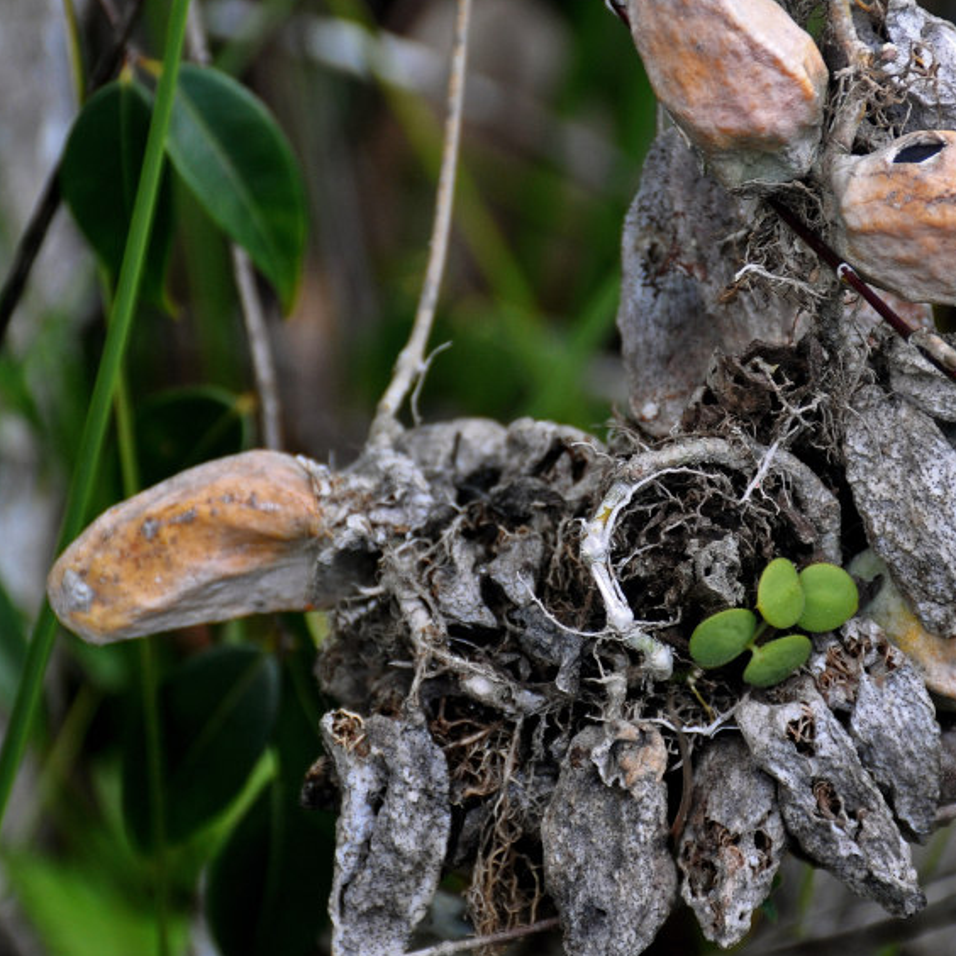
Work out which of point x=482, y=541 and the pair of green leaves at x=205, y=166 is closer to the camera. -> Point x=482, y=541.
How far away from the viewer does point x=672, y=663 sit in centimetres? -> 35.2 cm.
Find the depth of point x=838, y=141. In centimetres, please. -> 34.1 cm.
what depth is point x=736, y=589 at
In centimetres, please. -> 35.2 cm.
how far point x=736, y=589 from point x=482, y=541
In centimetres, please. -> 6.4 cm.
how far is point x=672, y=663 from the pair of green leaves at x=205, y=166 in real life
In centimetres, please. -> 19.4 cm.
